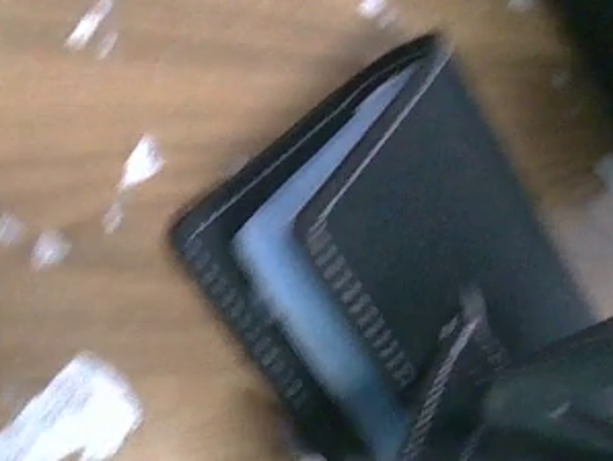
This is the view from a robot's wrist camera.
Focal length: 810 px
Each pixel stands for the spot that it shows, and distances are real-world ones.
Euclidean the spot at (48,202)–the spot at (247,60) = 5.4 cm.
spatial distance the spot at (237,60) to the spot at (264,56) = 0.7 cm.
est. distance the spot at (212,385) to the spot at (385,250) = 4.3 cm.
camera depth of the spot at (247,60) = 17.0 cm.
the spot at (385,250) depth value = 15.7 cm.
the spot at (217,387) camera distance = 15.7 cm.
the spot at (237,60) depth (from camera) = 16.9 cm.
the spot at (264,56) depth from viewpoint = 17.3 cm.
